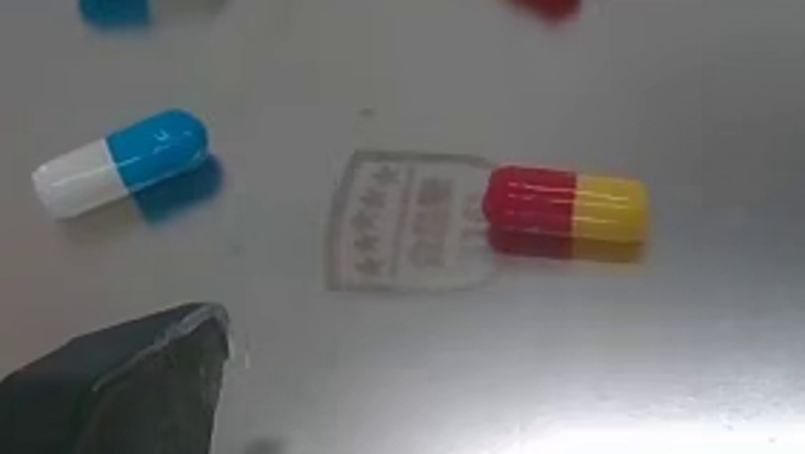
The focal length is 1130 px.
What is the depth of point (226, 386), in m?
0.123
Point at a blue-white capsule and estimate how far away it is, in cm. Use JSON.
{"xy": [161, 147], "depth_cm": 13.1}
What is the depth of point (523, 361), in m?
0.122
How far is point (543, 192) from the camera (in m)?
0.127
